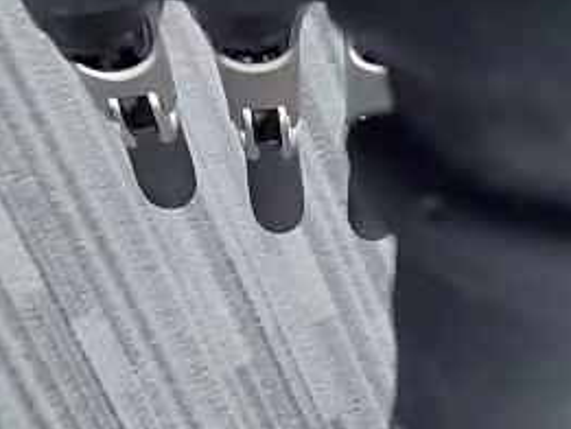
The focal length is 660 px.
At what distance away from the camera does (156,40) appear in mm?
140

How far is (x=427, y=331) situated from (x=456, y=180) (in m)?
0.013

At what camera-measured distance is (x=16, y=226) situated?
0.577 metres

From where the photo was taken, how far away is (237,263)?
0.652 metres

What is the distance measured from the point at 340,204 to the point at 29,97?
0.301 meters

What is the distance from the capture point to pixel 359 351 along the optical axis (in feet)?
2.253

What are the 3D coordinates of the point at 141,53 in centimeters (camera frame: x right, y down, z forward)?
(-2.7, -3.0, 14.1)

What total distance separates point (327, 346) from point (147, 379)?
0.184 metres

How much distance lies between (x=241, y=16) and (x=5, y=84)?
1.727ft

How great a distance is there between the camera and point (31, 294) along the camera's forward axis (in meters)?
0.569

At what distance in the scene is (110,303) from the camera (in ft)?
1.945

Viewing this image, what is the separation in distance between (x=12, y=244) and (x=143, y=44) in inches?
18.83

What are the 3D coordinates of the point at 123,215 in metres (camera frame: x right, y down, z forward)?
(-0.141, 0.004, 0.616)

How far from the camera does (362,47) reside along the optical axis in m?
0.064

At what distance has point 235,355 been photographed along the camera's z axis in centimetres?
62.9

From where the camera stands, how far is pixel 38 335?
1.848 ft

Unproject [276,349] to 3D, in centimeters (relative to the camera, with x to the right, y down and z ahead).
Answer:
(-0.8, 13.2, 64.8)
